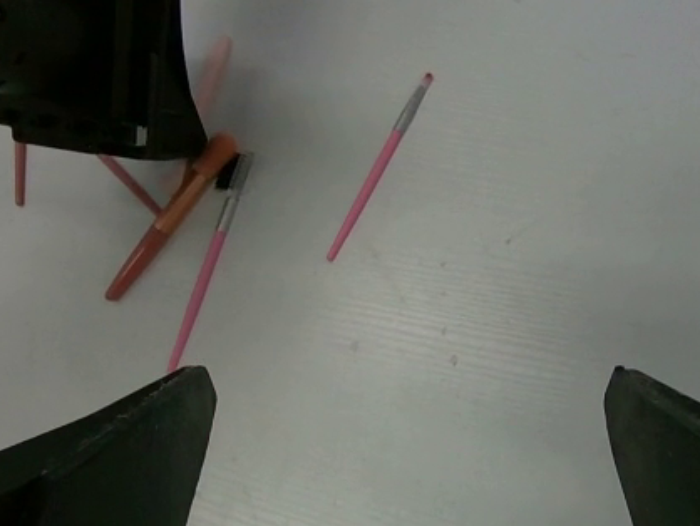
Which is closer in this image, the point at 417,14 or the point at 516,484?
the point at 516,484

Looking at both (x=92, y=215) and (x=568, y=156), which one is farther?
(x=92, y=215)

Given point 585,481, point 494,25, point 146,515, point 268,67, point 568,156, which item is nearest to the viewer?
point 146,515

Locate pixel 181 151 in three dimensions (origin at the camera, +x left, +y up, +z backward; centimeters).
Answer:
(9.0, 6.0, -36.7)

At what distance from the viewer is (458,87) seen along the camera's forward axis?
36.5 cm

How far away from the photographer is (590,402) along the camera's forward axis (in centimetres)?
30.7

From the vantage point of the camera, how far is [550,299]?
32.4 centimetres

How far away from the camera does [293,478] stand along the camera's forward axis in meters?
0.338

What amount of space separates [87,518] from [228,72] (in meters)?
0.347

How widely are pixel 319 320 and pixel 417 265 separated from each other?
60 mm

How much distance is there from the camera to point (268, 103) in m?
0.395

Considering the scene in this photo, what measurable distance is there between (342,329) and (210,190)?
11.6cm

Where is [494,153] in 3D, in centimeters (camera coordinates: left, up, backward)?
(-7.8, 5.9, -35.0)

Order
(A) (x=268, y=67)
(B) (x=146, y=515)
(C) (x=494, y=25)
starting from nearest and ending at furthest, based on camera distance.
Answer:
1. (B) (x=146, y=515)
2. (C) (x=494, y=25)
3. (A) (x=268, y=67)

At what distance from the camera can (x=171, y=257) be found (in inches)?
15.25

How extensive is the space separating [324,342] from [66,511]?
26.1cm

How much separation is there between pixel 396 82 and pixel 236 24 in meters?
0.111

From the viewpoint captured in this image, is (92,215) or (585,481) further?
(92,215)

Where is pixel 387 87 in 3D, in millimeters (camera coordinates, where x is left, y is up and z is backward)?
(-22, 99, -377)

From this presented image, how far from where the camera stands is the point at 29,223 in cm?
41.9

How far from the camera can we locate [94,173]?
416 mm

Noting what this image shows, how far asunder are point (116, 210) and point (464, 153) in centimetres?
20.8

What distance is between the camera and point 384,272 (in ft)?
1.152
